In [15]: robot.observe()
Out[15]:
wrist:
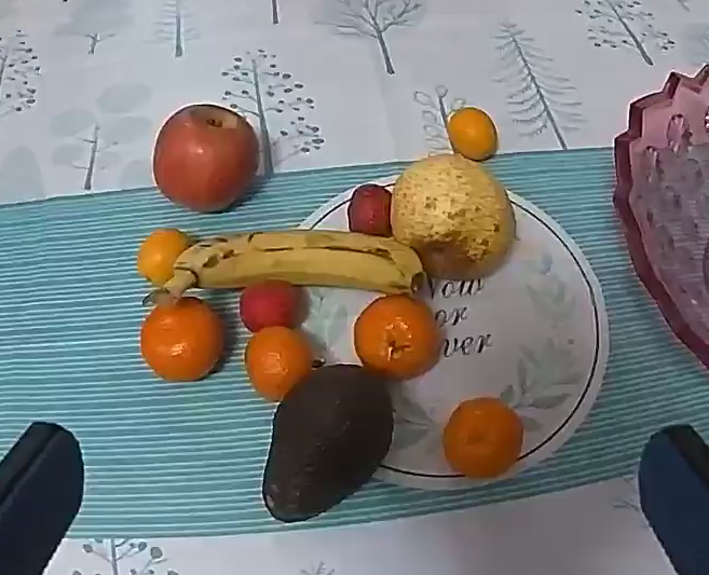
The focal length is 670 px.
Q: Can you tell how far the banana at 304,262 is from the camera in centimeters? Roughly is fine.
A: The banana at 304,262 sits about 36 cm away.
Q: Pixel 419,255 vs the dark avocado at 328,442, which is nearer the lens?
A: That's the dark avocado at 328,442.
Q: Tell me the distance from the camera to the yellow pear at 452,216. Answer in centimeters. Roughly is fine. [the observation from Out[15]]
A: Close to 34 cm.
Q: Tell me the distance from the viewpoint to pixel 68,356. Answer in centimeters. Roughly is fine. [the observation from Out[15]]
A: Maybe 37 cm.
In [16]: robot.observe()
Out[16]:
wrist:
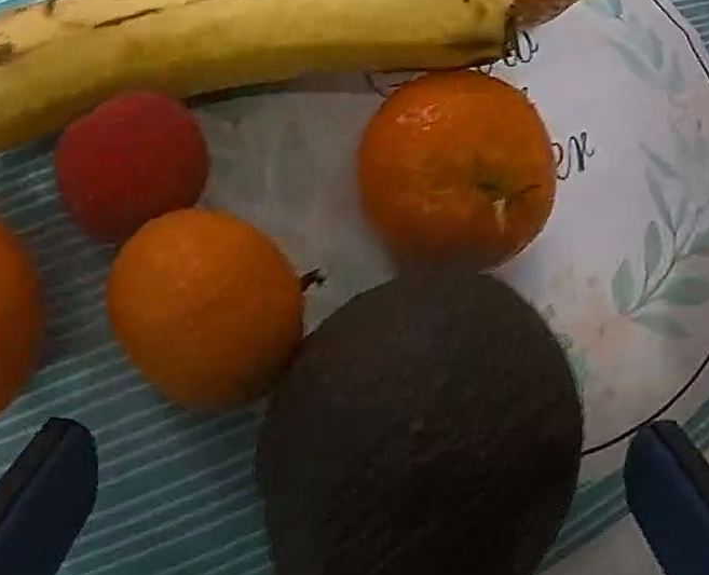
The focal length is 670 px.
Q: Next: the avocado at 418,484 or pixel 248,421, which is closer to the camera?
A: Should be the avocado at 418,484.
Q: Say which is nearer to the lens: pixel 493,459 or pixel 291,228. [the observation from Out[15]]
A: Pixel 493,459 is the nearer one.
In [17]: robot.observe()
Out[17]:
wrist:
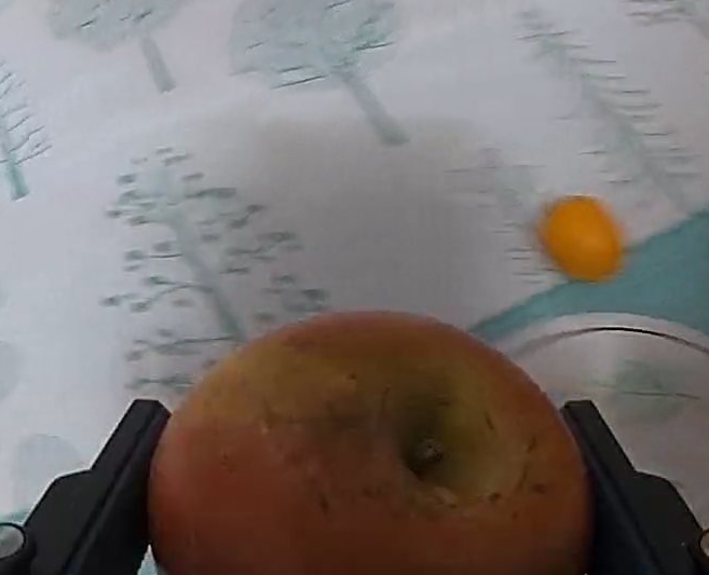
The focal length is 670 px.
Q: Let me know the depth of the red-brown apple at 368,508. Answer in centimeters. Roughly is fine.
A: Its depth is about 7 cm.
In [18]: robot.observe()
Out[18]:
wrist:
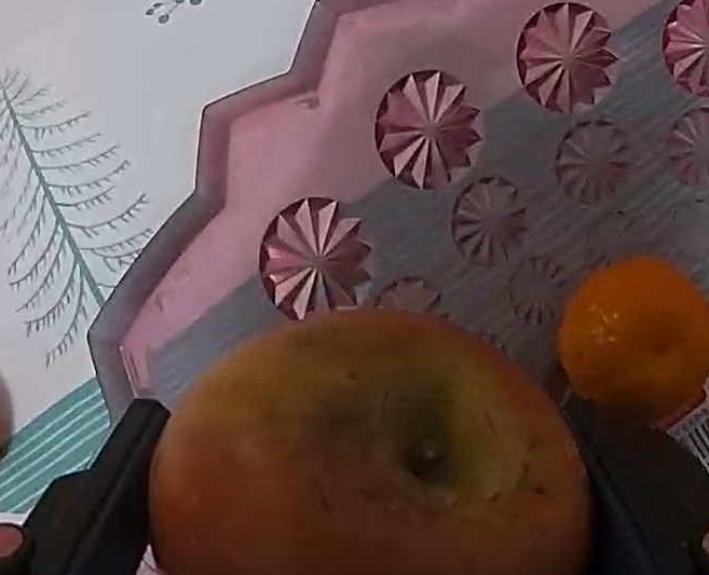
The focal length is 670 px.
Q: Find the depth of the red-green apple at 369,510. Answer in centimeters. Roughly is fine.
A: Close to 7 cm.
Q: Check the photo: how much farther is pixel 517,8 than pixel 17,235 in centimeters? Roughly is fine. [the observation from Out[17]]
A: Looks like 8 cm.
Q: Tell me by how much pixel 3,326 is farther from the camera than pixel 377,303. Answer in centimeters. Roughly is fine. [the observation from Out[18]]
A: 5 cm behind.
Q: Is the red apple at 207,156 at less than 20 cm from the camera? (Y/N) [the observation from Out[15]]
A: N
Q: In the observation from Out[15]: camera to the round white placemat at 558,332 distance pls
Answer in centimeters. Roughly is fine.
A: Maybe 38 cm.
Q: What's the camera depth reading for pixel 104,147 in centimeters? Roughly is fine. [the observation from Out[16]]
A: It's roughly 12 cm from the lens.
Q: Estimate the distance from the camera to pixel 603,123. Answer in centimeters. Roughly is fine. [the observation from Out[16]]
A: The depth is 18 cm.
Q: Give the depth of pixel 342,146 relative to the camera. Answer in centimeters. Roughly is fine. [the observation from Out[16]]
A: 16 cm or so.
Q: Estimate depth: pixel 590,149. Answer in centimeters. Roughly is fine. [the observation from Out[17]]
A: Estimated at 29 cm.
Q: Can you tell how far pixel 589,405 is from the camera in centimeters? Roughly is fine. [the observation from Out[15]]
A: Somewhere near 35 cm.
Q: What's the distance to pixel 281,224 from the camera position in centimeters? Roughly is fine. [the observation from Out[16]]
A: Estimated at 15 cm.
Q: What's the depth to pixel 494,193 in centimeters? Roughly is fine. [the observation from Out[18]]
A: I'd say 17 cm.
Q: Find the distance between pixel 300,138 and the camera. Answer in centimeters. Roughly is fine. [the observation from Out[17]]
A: About 29 cm from the camera.
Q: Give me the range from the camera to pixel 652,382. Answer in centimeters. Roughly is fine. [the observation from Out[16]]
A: Estimated at 16 cm.
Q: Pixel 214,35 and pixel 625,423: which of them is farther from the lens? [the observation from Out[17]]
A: That's pixel 214,35.
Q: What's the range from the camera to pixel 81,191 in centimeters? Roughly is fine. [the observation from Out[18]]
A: 22 cm from the camera.
